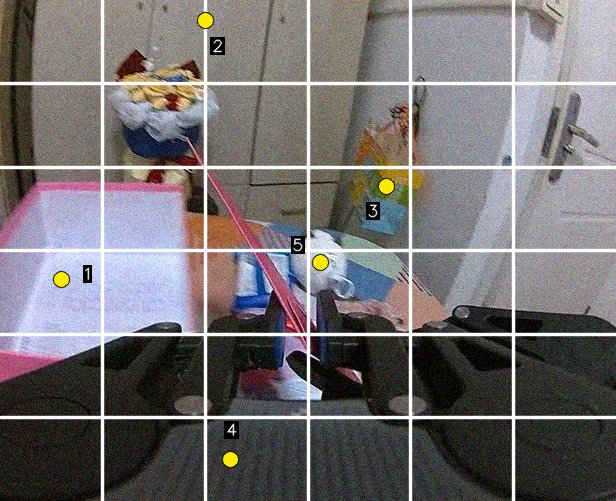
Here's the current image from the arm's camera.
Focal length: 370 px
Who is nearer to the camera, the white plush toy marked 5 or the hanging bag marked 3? white plush toy
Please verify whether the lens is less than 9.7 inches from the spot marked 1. no
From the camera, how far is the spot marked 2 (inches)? 33.8
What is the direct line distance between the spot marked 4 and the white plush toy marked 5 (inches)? 16.3
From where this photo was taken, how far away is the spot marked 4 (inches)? 2.0
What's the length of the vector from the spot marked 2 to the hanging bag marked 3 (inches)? 27.2
